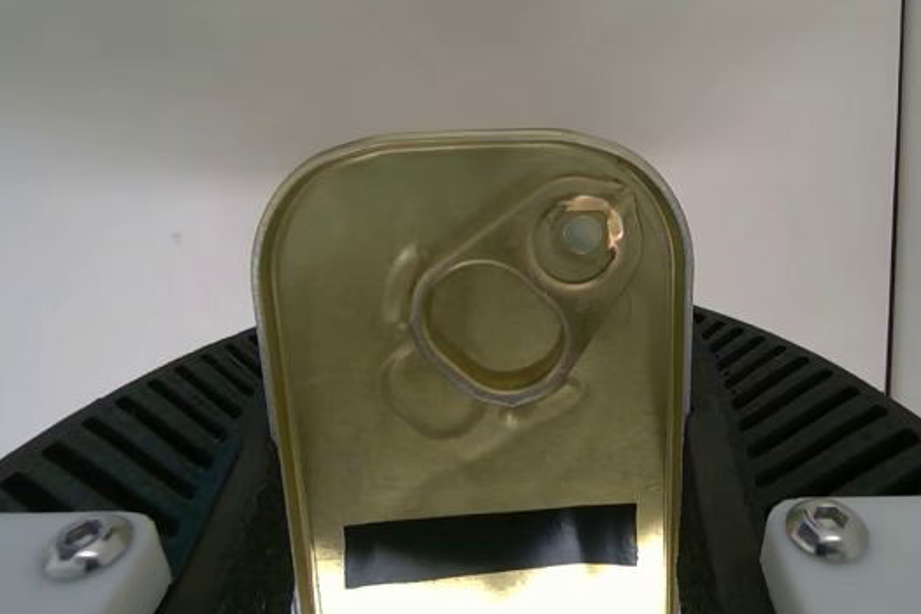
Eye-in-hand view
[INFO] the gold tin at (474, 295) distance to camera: 8.4 centimetres.
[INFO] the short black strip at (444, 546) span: 3.8 centimetres.
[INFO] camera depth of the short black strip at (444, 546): 9.0 centimetres.
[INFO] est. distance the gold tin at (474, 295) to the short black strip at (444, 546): 3.4 centimetres.
